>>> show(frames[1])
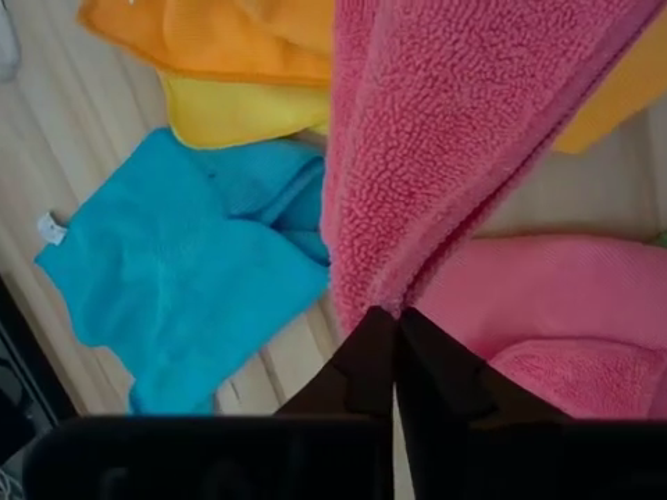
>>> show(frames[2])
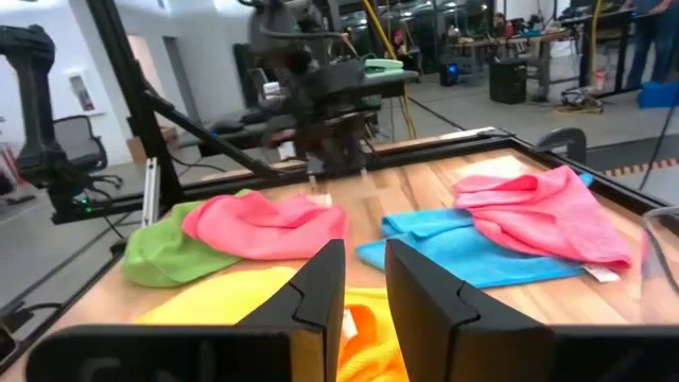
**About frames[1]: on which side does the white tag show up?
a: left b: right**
a

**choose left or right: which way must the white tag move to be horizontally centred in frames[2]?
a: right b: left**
b

